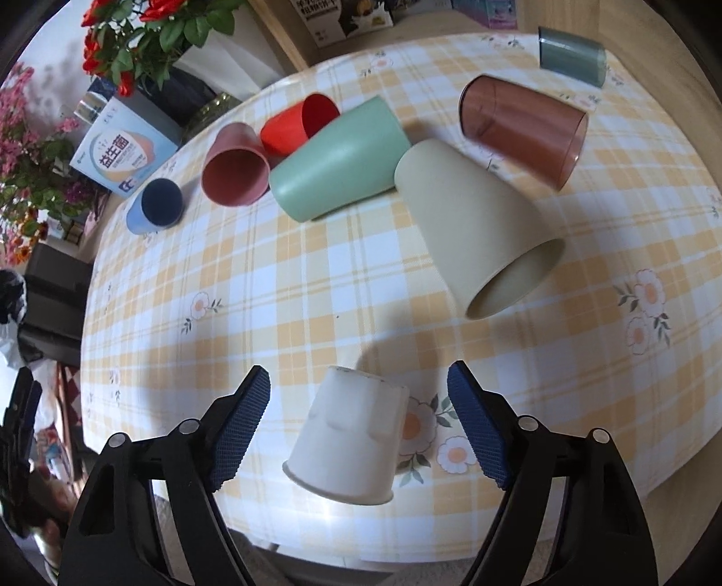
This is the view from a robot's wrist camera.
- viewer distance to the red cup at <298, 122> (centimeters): 20.6
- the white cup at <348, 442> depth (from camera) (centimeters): 12.2
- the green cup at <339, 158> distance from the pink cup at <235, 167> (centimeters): 16.1
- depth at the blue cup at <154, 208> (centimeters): 29.3
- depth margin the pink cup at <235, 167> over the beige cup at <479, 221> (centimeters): 14.6
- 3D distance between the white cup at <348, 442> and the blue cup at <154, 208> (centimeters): 37.6
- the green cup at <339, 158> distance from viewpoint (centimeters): 17.5
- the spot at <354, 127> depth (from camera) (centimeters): 16.5
